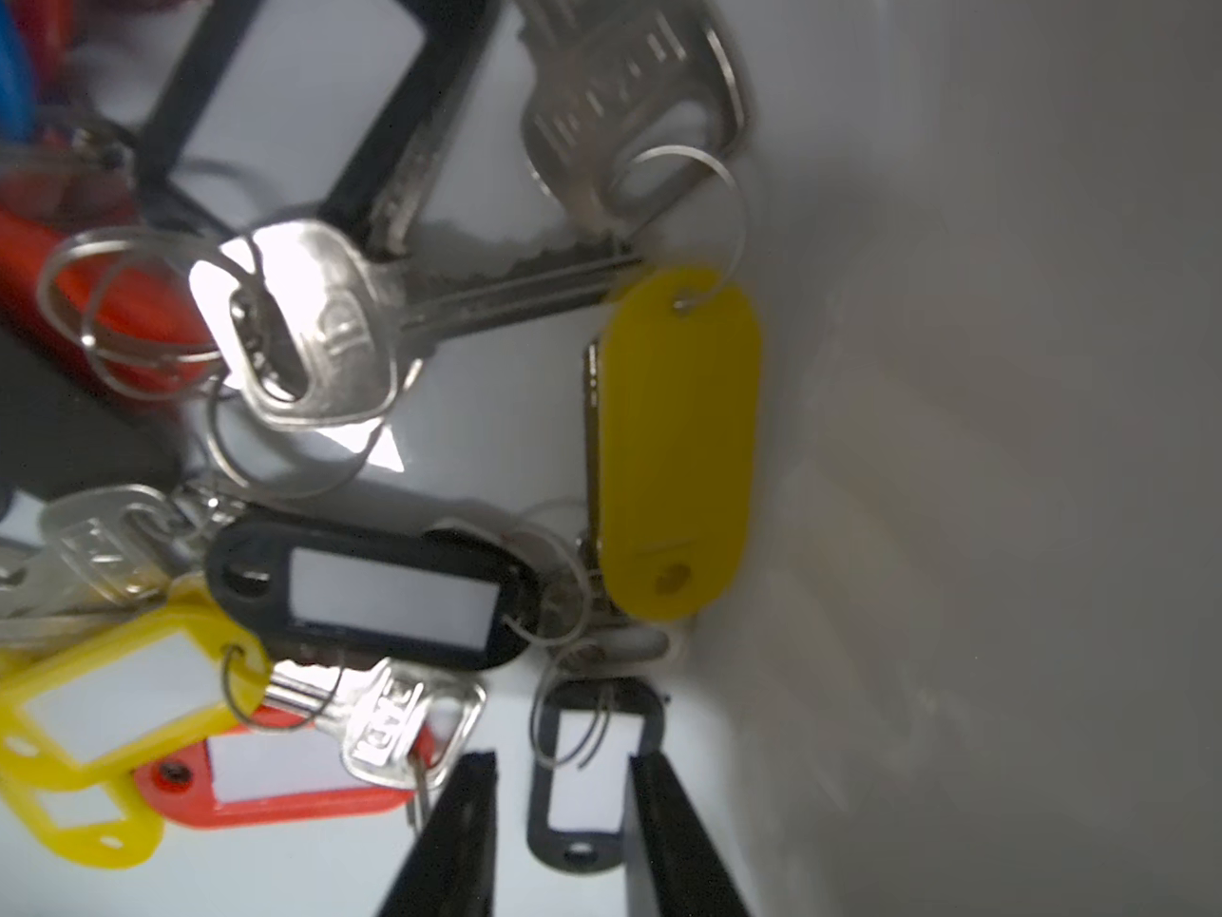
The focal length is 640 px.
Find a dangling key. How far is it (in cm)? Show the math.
Pixel: (631, 52)
Edges: (532, 56), (713, 14)
Apparent span = sqrt((713 - 532)^2 + (56 - 14)^2) = 186 px
Physical span ≈ 2.0 cm
Depth = focal length * physical span / apparent span = 640 * 2.0 / 186 = 6.9 cm
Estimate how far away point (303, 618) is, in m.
0.095
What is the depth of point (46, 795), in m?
0.108
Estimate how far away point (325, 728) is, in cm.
10.9
